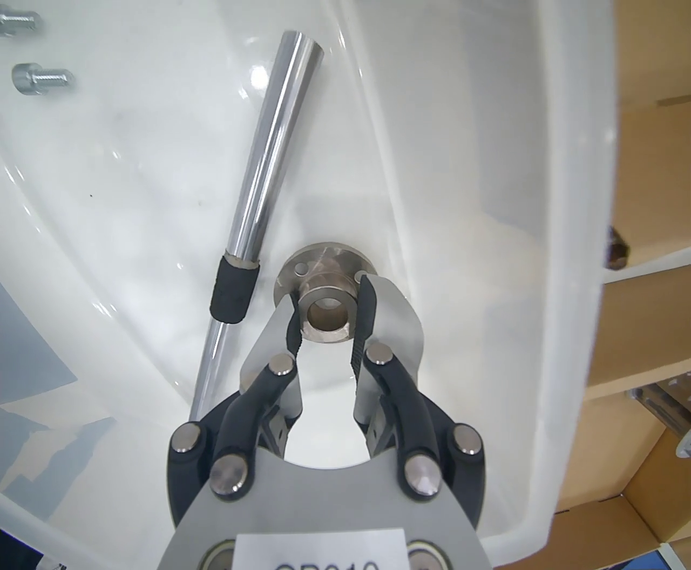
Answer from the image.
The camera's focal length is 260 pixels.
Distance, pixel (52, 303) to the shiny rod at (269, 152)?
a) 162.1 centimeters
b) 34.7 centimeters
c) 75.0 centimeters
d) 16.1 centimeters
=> d
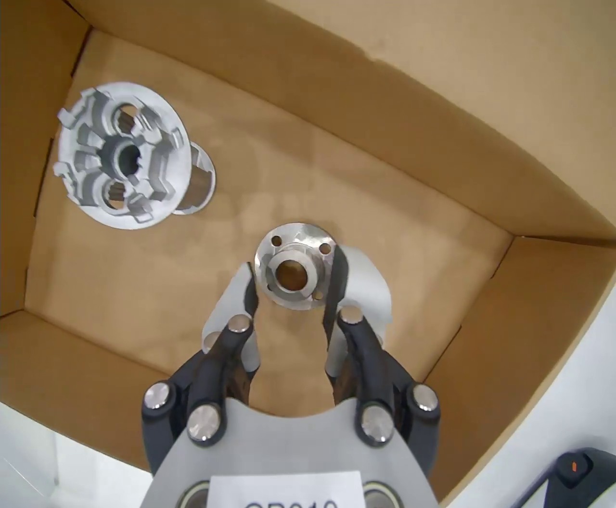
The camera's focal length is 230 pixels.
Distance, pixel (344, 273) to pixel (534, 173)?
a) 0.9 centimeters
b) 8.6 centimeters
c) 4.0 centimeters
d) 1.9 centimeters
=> b
